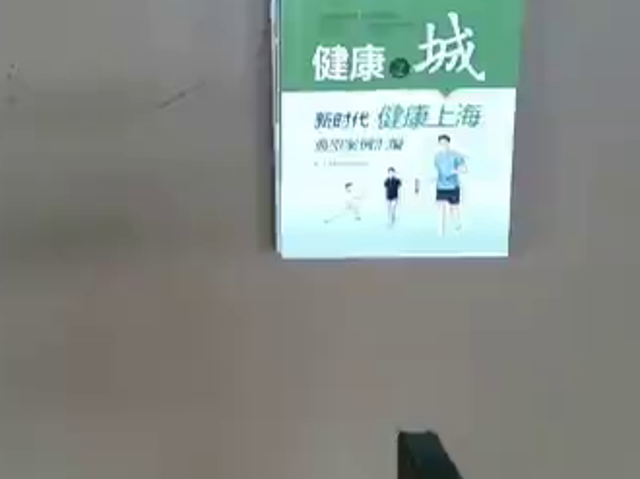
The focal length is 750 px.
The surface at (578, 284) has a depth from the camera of 0.659 m.
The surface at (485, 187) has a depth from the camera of 0.581 m.
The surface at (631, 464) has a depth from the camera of 0.716 m.
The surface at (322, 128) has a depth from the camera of 0.552 m.
